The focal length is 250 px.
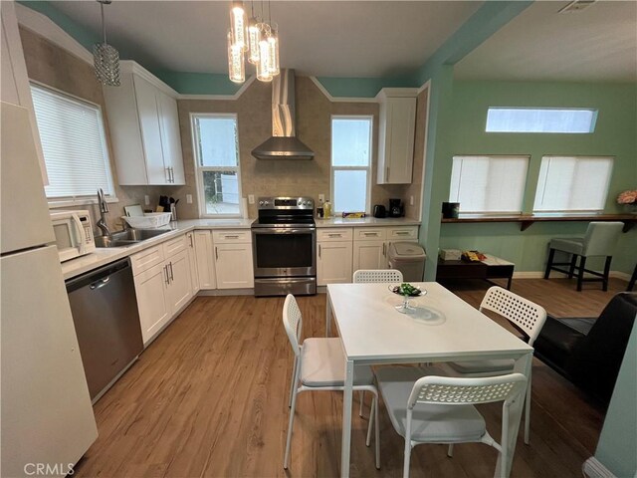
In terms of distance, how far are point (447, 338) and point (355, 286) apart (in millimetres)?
691

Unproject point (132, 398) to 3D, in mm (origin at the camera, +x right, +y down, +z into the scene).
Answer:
(-1234, 1062, 1690)

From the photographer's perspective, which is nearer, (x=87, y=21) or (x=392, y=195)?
(x=87, y=21)

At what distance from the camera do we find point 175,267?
8.70 ft

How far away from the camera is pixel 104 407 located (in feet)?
5.32

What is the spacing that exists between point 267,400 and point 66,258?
1.53m

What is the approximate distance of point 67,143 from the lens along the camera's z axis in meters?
2.16

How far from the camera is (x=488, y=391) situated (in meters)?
0.87

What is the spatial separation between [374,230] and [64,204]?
301 centimetres

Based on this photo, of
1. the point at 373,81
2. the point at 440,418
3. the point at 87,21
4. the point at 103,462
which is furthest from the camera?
the point at 373,81

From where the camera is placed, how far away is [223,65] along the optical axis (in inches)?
122

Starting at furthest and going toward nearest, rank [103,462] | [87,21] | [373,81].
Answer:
[373,81] → [87,21] → [103,462]

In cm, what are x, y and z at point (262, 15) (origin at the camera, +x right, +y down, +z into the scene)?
(-48, -190, 216)

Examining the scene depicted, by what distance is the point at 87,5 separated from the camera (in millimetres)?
2035

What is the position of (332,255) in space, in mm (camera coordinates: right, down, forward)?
(184, 210, 3248)

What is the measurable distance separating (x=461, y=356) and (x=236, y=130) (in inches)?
140

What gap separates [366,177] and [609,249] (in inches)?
127

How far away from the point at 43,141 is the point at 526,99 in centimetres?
534

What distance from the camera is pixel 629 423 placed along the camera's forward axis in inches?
42.2

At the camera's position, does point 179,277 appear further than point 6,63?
Yes

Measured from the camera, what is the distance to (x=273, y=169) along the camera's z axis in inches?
141

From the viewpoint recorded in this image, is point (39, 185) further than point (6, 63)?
No

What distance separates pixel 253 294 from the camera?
335 cm
